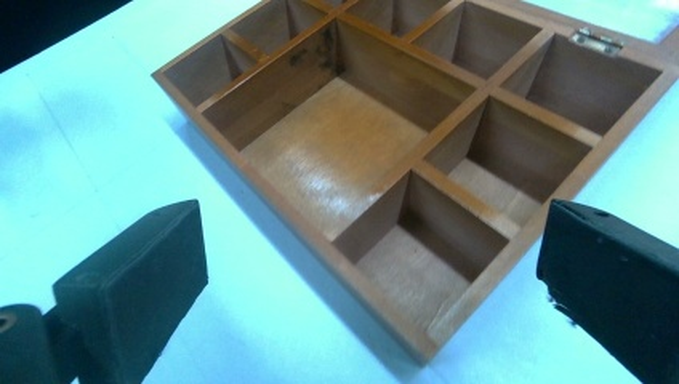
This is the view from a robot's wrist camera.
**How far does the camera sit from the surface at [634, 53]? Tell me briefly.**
It's roughly 7.2 in from the lens.

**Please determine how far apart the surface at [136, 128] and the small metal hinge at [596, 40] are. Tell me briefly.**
It comes to 13.3 in.

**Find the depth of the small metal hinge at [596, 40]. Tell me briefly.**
It's about 7.7 in away.

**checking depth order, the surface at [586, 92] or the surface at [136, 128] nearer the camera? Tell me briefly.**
The surface at [586, 92] is closer.

